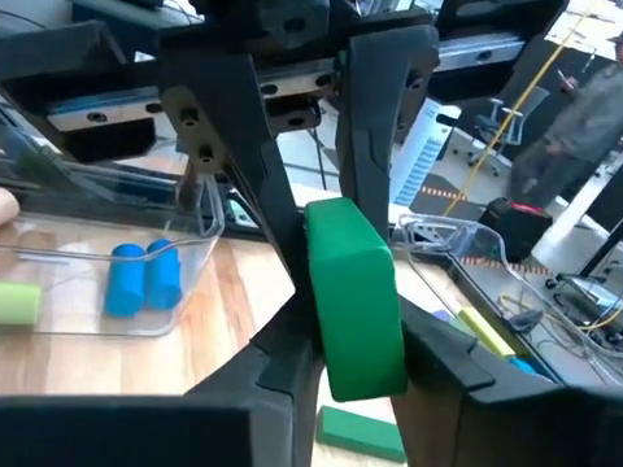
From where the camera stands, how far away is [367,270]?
0.265 ft

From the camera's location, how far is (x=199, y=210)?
1.481 ft

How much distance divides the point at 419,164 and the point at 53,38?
6.556 feet

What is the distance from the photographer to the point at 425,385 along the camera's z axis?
79 millimetres

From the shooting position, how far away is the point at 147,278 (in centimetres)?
35.4

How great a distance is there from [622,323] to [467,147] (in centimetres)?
222.4

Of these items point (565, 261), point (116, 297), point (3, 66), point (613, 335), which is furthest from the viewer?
point (565, 261)

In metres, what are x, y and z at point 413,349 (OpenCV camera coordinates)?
(0.020, 0.023, 0.084)

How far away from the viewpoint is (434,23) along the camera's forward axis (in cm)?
15.0

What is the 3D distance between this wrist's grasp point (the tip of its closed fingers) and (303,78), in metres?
0.085

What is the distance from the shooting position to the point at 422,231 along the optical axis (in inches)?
24.75

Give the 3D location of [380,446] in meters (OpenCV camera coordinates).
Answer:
(0.052, 0.161, 0.315)

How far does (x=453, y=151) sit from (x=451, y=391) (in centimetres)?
472.9

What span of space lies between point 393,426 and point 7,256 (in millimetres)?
347

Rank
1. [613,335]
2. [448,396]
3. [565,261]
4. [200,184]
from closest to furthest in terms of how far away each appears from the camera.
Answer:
[448,396] → [200,184] → [613,335] → [565,261]

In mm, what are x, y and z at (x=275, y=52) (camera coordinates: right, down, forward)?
(-12, -62, 144)

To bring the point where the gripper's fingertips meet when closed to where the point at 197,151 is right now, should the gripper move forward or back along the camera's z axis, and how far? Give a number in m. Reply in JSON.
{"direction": "forward", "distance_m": 0.043}

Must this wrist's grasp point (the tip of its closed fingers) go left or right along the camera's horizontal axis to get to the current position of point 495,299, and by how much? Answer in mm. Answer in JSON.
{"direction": "right", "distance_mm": 242}

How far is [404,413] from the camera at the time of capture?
9.0cm

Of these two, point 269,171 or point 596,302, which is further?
point 596,302

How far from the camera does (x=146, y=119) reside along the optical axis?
17.1 cm

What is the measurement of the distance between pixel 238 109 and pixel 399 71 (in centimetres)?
5.1

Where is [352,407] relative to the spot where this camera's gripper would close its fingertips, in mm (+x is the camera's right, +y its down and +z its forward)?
(24, 128, 244)

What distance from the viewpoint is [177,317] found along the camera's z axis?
356mm

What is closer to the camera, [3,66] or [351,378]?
[351,378]

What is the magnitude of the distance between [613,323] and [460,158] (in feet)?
7.283

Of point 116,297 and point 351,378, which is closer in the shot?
point 351,378
